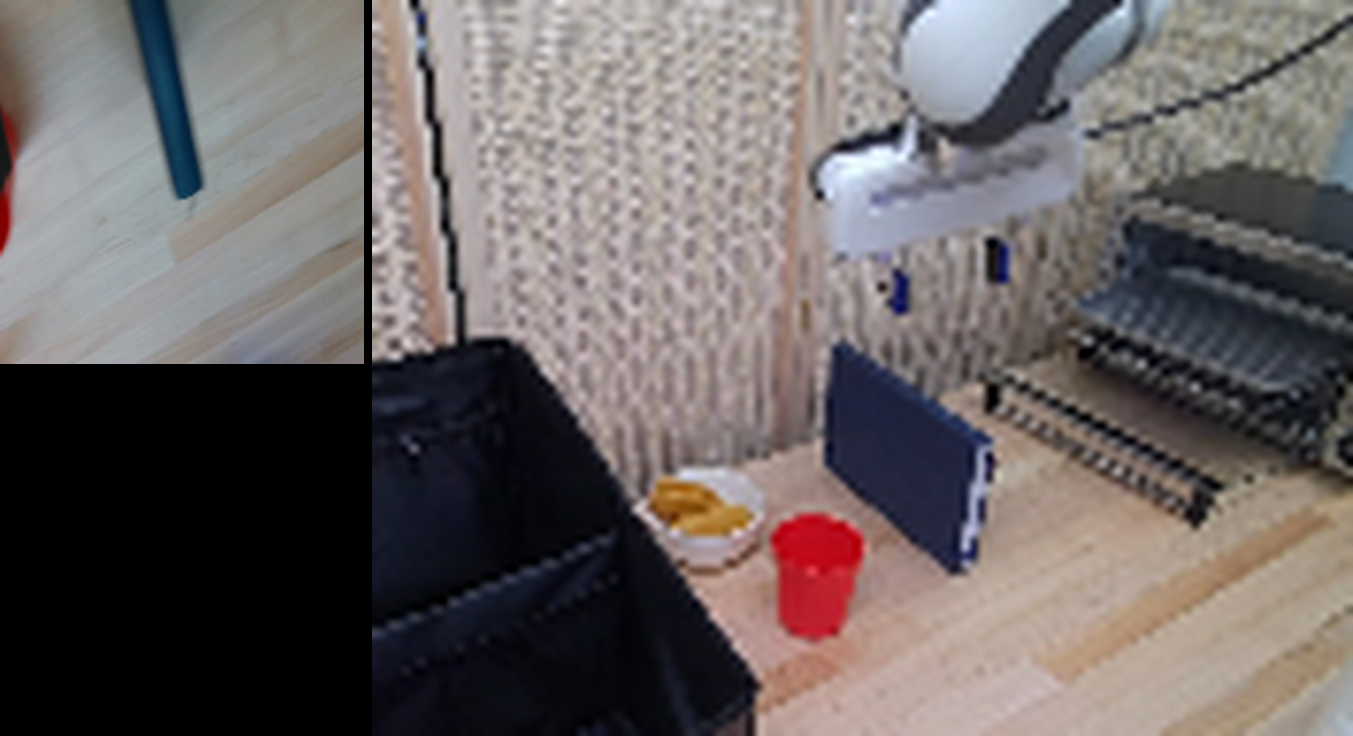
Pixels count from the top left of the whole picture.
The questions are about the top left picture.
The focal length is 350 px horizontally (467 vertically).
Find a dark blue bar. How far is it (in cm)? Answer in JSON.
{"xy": [166, 92], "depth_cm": 18.7}
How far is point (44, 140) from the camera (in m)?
0.319
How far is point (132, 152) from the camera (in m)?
0.339
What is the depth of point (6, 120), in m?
0.307
